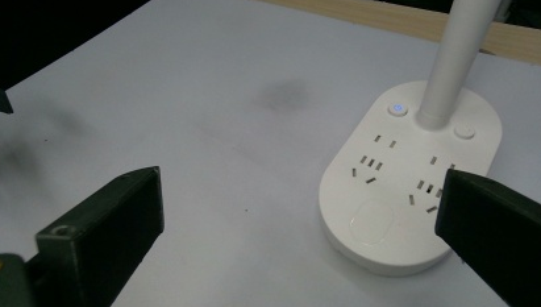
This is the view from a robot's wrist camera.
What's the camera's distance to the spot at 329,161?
26.4 cm
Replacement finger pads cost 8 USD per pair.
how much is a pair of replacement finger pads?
8 USD
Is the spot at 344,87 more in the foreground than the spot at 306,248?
No
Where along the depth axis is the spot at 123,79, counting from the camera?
41.7 cm
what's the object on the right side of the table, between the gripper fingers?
It's a white power strip base with sockets, two buttons and a post rising from it.
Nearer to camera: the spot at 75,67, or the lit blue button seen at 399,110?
The lit blue button seen at 399,110
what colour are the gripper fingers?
The gripper fingers are black.
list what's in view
gripper fingers, white socket base with post, tabletop
